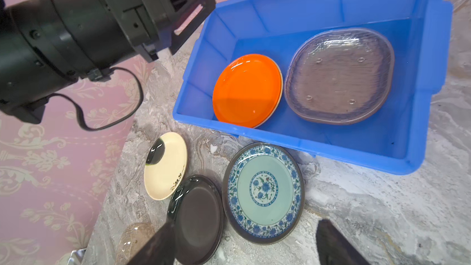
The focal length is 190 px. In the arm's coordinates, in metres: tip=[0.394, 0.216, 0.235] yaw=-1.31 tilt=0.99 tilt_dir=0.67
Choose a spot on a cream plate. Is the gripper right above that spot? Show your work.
Cream plate: at (165, 166)
Spot straight below the gripper: (324, 220)
Offset right in the picture ~ -0.359 m
Offset up in the picture ~ 0.107 m
Picture right, in the arm's axes = (cos(yaw), sin(yaw)) = (cos(-1.31), sin(-1.31)) = (0.258, -0.966)
Picture up, in the arm's axes = (-sin(yaw), cos(yaw)) = (0.966, 0.258)
Move = offset right * picture right + offset up * picture up = -0.359 * (0.258, -0.966) + 0.107 * (0.966, 0.258) = (0.011, 0.374) m
New position = tip + move = (0.394, 0.216) + (0.011, 0.374) = (0.405, 0.590) m
Distance to move = sqrt(0.011**2 + 0.374**2) = 0.374 m
Lined up (within 0.02 m)? 0.374 >= 0.02, so no
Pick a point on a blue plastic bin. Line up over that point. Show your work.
Blue plastic bin: at (295, 11)
Spot straight below the gripper: (324, 220)
Offset right in the picture ~ 0.011 m (measured parallel to the ground, though from here the point appears left of the landing spot)
Offset up in the picture ~ 0.317 m
Picture right, in the arm's axes = (cos(yaw), sin(yaw)) = (cos(-1.31), sin(-1.31)) = (0.258, -0.966)
Picture up, in the arm's axes = (-sin(yaw), cos(yaw)) = (0.966, 0.258)
Move = offset right * picture right + offset up * picture up = 0.011 * (0.258, -0.966) + 0.317 * (0.966, 0.258) = (0.309, 0.071) m
New position = tip + move = (0.394, 0.216) + (0.309, 0.071) = (0.703, 0.287) m
Distance to move = sqrt(0.309**2 + 0.071**2) = 0.317 m
Lined up to begin with (within 0.02 m)? 0.317 >= 0.02, so no
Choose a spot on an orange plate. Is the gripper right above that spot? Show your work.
Orange plate: at (247, 90)
Spot straight below the gripper: (324, 220)
Offset right in the picture ~ -0.111 m
Offset up in the picture ~ 0.223 m
Picture right, in the arm's axes = (cos(yaw), sin(yaw)) = (cos(-1.31), sin(-1.31)) = (0.258, -0.966)
Picture up, in the arm's axes = (-sin(yaw), cos(yaw)) = (0.966, 0.258)
Move = offset right * picture right + offset up * picture up = -0.111 * (0.258, -0.966) + 0.223 * (0.966, 0.258) = (0.187, 0.165) m
New position = tip + move = (0.394, 0.216) + (0.187, 0.165) = (0.581, 0.381) m
Distance to move = sqrt(0.187**2 + 0.165**2) = 0.249 m
Lined up (within 0.02 m)? 0.249 >= 0.02, so no
